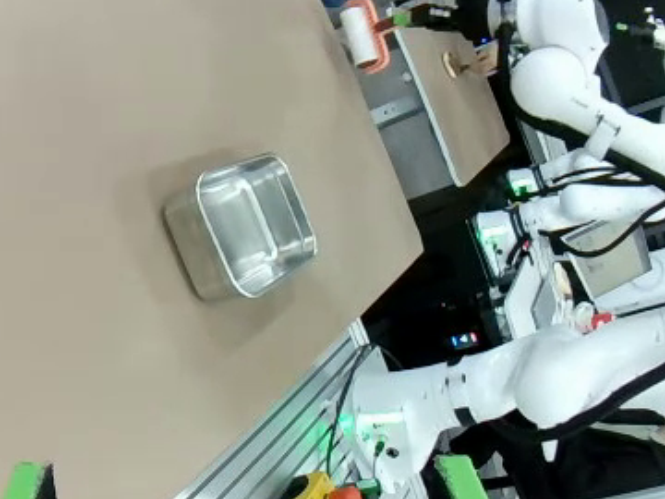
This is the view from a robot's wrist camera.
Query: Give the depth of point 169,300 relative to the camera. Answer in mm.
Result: 601
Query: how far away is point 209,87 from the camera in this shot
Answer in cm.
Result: 77
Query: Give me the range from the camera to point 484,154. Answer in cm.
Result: 249
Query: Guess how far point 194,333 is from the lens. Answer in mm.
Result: 620
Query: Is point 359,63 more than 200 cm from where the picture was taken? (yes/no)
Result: no
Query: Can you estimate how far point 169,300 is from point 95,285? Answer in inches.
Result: 4
